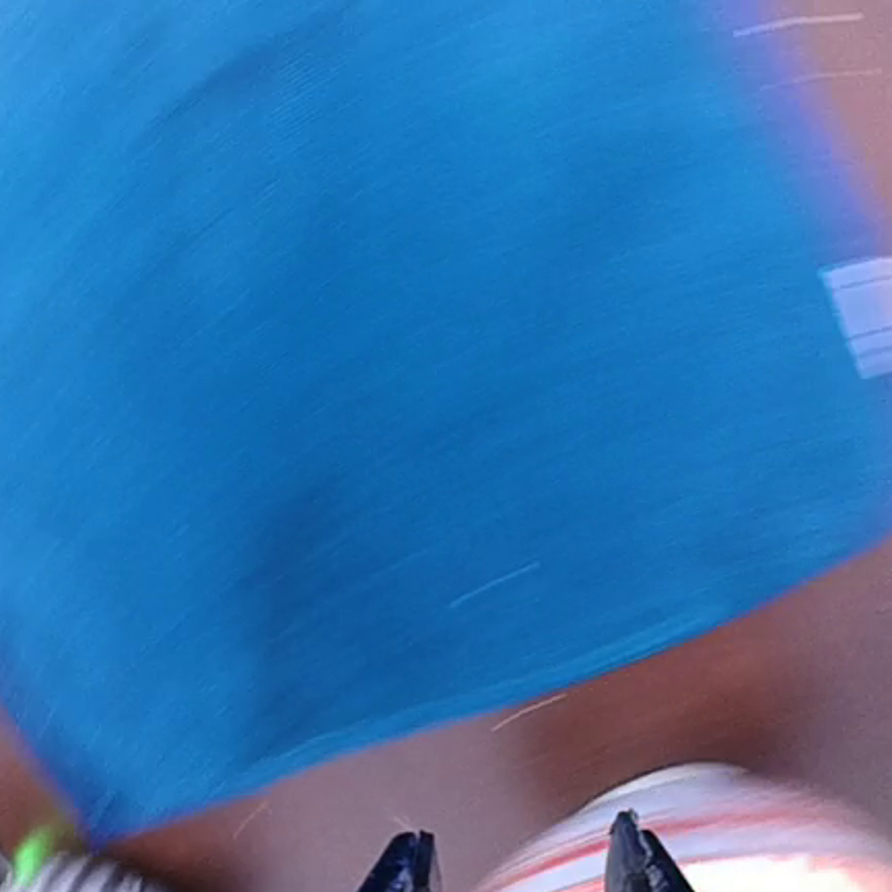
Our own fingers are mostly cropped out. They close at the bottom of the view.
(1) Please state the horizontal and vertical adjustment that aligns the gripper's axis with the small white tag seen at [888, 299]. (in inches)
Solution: right by 3.0 and up by 2.8
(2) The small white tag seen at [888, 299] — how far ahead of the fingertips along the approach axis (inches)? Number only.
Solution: 2.8
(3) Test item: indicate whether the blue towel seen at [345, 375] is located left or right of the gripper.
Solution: left
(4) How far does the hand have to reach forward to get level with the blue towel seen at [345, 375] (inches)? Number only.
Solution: 3.1
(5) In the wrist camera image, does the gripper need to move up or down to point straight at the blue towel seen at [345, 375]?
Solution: up
